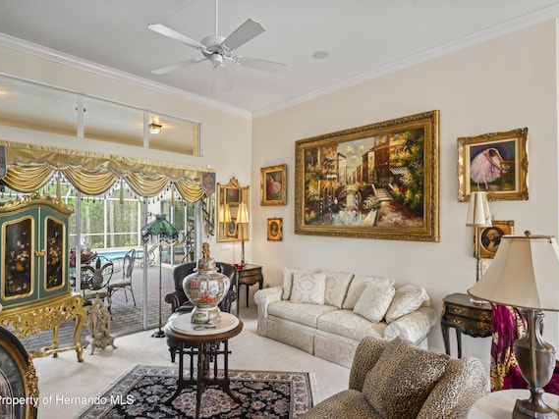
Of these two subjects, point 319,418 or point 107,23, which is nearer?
point 319,418

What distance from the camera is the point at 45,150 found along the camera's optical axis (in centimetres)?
368

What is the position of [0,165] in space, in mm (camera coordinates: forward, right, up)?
(3333, -2895, 459)

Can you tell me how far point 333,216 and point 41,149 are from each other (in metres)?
3.73

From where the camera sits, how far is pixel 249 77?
4504 mm

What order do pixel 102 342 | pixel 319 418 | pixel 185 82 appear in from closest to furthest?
pixel 319 418 → pixel 102 342 → pixel 185 82

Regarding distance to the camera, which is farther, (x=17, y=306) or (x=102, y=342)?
(x=102, y=342)

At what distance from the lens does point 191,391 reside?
3.02 meters

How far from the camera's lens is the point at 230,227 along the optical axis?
5.73m

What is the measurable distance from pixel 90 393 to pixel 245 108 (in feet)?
15.3

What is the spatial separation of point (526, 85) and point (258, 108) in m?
3.80

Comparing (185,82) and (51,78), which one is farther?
(185,82)

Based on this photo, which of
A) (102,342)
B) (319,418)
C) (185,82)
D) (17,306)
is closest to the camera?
(319,418)

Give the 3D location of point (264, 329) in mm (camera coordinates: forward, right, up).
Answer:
(4418, -201, -1605)

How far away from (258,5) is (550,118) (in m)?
2.89

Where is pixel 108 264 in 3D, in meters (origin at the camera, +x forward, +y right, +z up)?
(4.36, -2.30, -0.74)

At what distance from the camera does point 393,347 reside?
2.03m

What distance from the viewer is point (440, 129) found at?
3.81 metres

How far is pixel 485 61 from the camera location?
3.51m

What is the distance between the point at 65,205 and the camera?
3.75 meters

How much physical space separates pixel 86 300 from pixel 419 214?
14.0 feet

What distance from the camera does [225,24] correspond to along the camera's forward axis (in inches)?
131

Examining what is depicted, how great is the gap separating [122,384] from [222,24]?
3.66 metres
